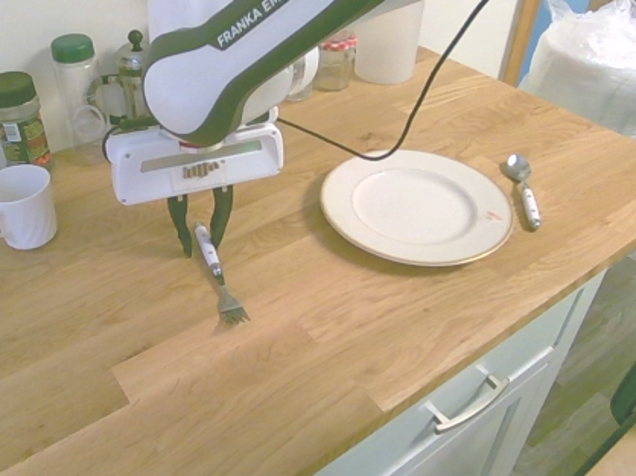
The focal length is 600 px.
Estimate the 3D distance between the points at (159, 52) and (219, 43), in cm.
6.3
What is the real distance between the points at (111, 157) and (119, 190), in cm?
3.8
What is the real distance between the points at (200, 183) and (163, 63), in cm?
23.0
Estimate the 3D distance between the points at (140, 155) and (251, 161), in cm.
13.2
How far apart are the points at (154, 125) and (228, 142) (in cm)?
8.5
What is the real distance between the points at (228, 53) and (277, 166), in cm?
28.1
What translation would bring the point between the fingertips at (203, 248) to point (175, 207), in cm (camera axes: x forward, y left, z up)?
-6.0, 2.7, 5.3
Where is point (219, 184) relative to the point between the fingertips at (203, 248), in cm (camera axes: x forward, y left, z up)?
-6.3, -2.5, 8.0
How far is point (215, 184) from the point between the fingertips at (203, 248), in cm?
10.5
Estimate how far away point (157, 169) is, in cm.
65.7
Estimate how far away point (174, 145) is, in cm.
64.8
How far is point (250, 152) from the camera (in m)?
0.689
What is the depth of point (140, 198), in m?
0.669
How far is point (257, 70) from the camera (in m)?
0.437
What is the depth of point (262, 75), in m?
0.440
